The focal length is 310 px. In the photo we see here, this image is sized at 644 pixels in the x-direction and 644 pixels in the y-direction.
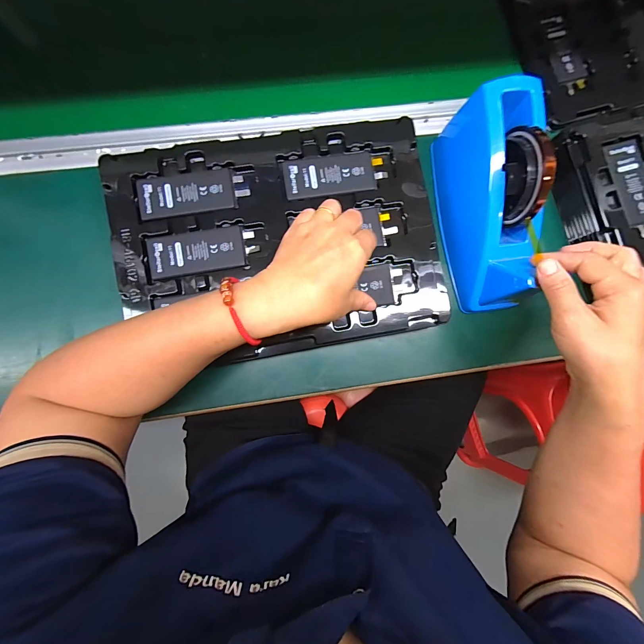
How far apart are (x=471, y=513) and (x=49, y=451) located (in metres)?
0.96

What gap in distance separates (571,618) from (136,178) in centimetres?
53.7

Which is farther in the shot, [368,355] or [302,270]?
[368,355]

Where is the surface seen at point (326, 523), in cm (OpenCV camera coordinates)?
(0.4, 17.6, 27.0)

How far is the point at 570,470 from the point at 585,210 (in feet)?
0.94

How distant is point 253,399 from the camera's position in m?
0.35

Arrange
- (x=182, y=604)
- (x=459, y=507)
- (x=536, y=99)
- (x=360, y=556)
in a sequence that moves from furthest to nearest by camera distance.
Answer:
(x=459, y=507), (x=536, y=99), (x=360, y=556), (x=182, y=604)

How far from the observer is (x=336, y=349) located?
1.182ft

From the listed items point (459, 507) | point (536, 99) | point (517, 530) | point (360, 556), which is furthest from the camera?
point (459, 507)

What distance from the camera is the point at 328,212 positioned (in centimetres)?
27.5

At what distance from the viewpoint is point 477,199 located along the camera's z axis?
0.32 metres

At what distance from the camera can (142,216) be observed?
31.6 centimetres

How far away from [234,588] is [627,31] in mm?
755

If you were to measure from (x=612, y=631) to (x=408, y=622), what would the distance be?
0.16 meters

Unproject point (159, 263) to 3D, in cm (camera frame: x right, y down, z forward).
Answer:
(-16.6, -6.0, 31.6)

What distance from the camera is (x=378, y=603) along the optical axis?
0.21 meters

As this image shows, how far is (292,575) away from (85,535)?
0.435 feet

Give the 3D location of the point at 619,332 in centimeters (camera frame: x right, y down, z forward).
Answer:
(22.5, 0.8, 23.4)

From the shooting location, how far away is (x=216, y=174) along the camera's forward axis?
325mm

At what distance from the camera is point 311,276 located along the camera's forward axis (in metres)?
0.24

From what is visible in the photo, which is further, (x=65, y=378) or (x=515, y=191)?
(x=515, y=191)

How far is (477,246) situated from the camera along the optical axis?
0.33 meters

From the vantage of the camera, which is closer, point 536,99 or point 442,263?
point 536,99
